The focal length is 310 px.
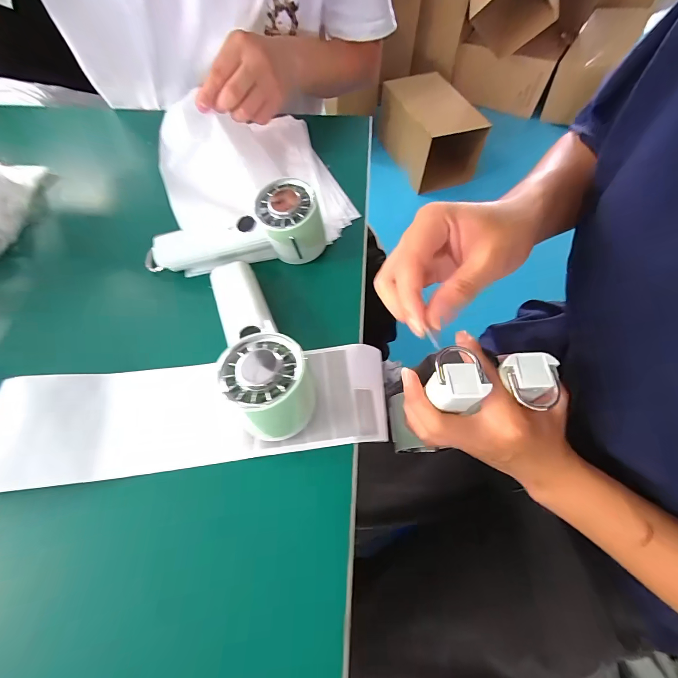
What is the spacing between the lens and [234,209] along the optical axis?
357mm

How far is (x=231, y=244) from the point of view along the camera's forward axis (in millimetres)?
321

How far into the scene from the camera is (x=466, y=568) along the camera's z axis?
36.4 centimetres

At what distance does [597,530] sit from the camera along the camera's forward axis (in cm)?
26.5

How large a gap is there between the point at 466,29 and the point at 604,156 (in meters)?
1.841

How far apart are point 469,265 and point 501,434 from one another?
13.4 centimetres

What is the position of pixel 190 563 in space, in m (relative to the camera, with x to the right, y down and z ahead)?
(-0.190, 0.287, 0.400)

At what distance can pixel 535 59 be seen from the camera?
1.499 metres

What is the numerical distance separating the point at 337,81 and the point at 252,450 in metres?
0.545

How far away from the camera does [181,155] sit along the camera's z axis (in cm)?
37.4

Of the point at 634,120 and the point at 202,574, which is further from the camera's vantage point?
the point at 202,574

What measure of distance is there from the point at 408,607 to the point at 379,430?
23.8 centimetres

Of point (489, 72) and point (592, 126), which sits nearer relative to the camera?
point (592, 126)

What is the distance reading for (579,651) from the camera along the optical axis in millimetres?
287

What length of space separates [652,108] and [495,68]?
178.2 cm

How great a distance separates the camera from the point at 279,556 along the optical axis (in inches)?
16.22

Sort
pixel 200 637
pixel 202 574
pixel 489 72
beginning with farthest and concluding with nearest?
pixel 489 72 > pixel 202 574 > pixel 200 637

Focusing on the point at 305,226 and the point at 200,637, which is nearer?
the point at 305,226

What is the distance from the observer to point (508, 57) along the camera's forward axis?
1.467 metres

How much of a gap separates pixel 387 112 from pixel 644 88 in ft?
5.096

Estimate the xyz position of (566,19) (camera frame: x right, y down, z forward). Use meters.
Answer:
(1.058, -1.485, 1.458)

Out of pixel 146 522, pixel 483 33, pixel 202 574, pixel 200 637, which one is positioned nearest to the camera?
pixel 200 637

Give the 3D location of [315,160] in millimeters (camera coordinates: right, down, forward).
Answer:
(-32, -245, 430)
